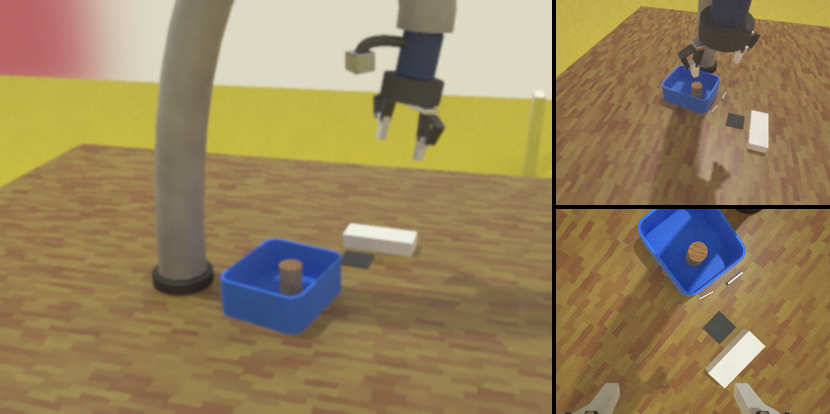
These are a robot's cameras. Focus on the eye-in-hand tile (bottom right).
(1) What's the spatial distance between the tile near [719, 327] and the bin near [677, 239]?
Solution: 18.6 cm
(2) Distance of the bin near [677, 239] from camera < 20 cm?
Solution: No
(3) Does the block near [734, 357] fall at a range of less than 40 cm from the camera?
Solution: Yes
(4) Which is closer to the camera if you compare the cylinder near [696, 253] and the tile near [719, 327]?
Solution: The cylinder
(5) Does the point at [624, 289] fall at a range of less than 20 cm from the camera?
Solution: No
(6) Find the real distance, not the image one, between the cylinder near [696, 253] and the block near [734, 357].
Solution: 20.0 cm
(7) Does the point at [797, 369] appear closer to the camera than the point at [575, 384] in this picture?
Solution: No
